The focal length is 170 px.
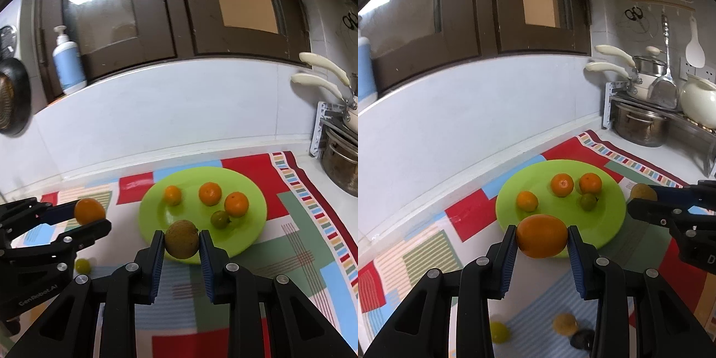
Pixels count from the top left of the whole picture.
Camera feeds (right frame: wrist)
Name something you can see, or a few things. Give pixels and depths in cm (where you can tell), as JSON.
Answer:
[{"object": "plate", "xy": [610, 219], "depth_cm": 23.1}, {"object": "orange", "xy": [541, 240], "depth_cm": 9.6}, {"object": "metal rack", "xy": [667, 113], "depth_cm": 32.2}, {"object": "white jar", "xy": [702, 101]}, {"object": "steel pot", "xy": [640, 127], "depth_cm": 39.3}]

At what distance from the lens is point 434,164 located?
0.812 ft

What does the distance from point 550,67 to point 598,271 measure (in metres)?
0.37

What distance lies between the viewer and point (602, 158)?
1.256 ft

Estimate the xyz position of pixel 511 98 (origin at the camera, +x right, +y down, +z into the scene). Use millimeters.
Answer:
(-48, -151, 292)

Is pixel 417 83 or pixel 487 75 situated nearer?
pixel 417 83

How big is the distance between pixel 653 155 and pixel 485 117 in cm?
42.8

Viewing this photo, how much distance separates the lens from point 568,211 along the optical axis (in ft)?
0.87

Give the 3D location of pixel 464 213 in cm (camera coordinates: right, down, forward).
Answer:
(-12.9, 6.0, 27.5)

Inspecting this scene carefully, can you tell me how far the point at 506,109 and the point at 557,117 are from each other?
0.476 feet

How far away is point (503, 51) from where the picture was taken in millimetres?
281

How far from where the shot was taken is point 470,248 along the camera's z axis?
22.9 cm

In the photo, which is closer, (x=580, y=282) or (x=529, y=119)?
(x=580, y=282)

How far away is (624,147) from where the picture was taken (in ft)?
1.38

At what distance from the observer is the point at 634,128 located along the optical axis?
1.347 feet

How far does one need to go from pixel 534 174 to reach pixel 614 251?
20.5 centimetres

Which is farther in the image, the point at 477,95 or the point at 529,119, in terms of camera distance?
the point at 529,119

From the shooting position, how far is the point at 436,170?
254 mm
